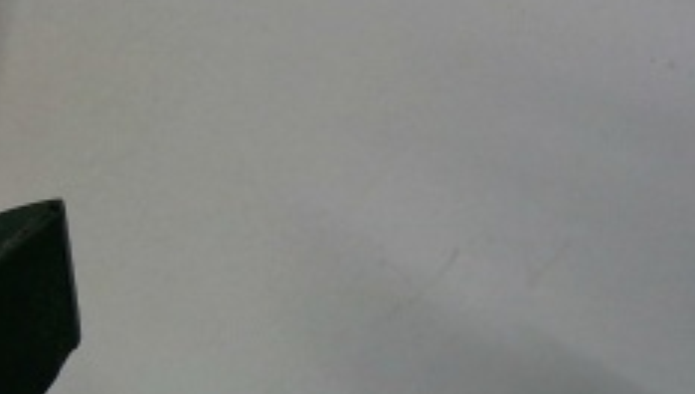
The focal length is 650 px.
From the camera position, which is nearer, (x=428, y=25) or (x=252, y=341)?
(x=252, y=341)

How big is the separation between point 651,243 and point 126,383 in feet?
0.41

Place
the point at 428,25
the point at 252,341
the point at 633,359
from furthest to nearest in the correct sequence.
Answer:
the point at 428,25, the point at 252,341, the point at 633,359

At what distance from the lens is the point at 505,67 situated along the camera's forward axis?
0.19 metres

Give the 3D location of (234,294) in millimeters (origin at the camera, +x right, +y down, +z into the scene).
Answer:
(-28, 24, 162)

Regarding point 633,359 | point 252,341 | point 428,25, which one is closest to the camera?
point 633,359

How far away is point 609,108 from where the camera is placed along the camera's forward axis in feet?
0.56

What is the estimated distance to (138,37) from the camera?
0.24 metres

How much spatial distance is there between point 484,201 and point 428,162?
0.02 metres

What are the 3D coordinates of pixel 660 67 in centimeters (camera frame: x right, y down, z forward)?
(8.4, -3.5, 17.6)

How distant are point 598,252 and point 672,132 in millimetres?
40

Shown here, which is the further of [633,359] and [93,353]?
[93,353]

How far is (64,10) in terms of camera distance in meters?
0.26

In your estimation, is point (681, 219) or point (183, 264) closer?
point (681, 219)

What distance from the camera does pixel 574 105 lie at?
0.17 m

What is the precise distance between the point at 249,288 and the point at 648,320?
91 mm

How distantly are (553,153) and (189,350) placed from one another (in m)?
0.10

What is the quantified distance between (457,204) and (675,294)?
0.05 m

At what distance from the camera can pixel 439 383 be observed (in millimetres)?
138

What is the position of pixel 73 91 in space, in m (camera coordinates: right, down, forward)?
(-0.099, -0.038, 0.228)

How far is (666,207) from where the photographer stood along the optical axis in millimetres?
151

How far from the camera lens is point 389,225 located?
16.5 cm

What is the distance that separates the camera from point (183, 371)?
0.500 ft
